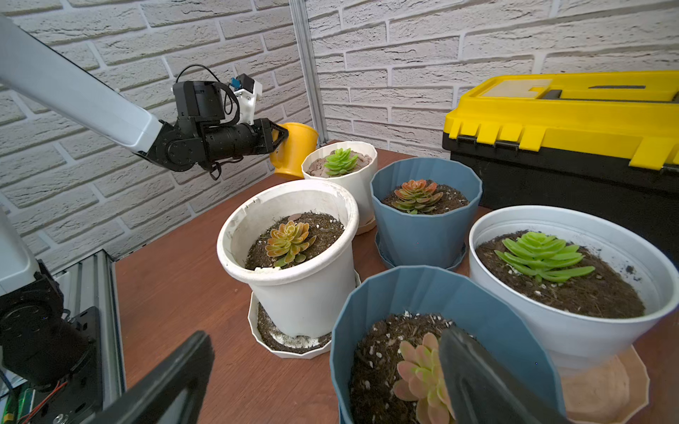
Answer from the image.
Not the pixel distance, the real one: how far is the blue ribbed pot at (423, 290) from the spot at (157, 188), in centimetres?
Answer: I'd say 69.7 centimetres.
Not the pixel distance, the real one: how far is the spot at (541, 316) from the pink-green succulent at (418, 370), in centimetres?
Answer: I'd say 9.6 centimetres.
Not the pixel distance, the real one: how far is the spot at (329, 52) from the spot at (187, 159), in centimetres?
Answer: I'd say 57.9 centimetres.
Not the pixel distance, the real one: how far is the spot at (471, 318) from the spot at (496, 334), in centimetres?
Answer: I'd say 2.0 centimetres.
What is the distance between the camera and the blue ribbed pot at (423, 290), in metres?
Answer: That's 0.221 metres.
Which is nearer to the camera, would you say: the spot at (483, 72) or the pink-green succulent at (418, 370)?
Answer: the pink-green succulent at (418, 370)
